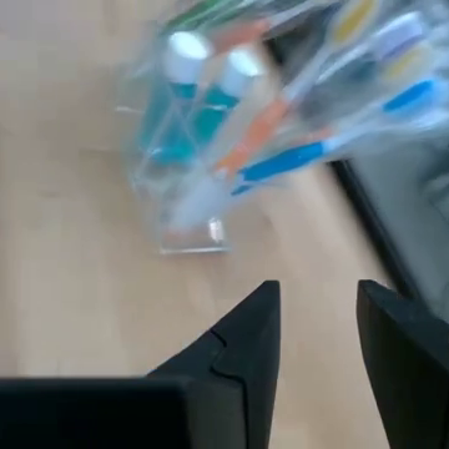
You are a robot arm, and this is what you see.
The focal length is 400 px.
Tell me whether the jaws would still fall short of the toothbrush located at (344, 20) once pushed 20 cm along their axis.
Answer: no
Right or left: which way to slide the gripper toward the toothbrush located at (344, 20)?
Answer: right
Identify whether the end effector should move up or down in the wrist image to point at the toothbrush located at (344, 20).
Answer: up
